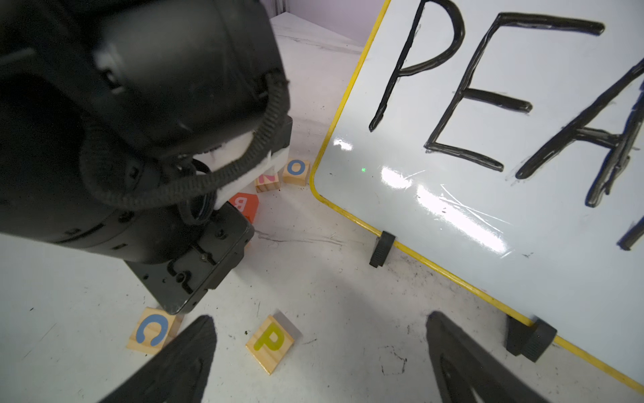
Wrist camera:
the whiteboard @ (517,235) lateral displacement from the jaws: right: 7 in
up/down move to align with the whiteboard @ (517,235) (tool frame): down: 1 in
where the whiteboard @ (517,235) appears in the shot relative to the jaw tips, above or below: above
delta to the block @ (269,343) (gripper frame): left: 2 in, then down: 4 in, then forward: 2 in
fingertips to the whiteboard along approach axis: 4 in
